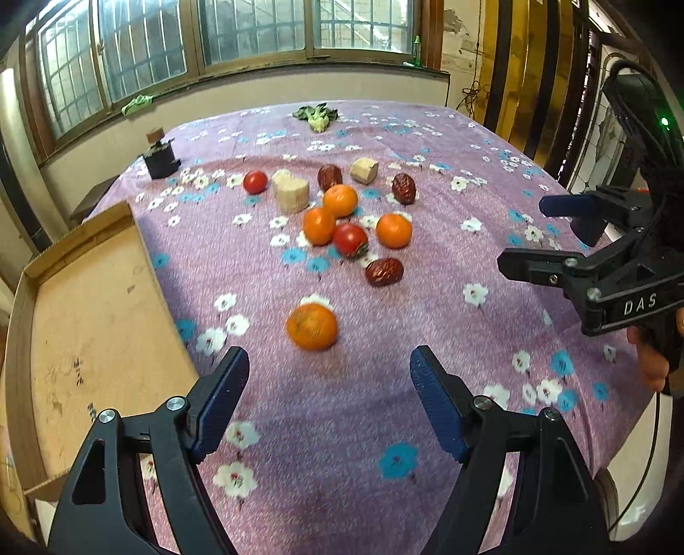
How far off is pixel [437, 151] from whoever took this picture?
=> 40.1 cm
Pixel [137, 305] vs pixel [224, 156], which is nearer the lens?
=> pixel [137, 305]
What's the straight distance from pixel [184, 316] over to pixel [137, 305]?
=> 5.6 cm
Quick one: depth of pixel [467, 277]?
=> 21.2 cm
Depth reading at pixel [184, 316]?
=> 19.2 cm
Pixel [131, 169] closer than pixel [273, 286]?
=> no
